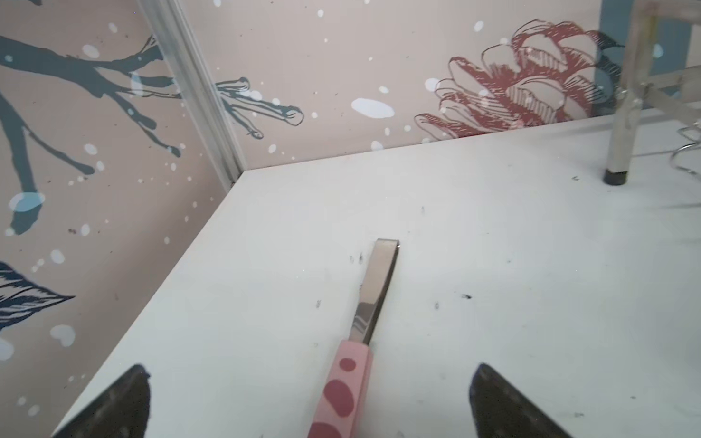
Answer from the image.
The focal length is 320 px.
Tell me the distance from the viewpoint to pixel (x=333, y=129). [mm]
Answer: 525 mm
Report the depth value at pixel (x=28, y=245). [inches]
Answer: 10.9 in
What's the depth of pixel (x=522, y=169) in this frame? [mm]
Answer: 380 mm
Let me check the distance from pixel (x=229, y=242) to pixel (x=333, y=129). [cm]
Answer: 24.8 cm
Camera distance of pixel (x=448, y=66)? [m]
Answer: 0.455 m
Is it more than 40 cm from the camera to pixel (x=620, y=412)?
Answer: no
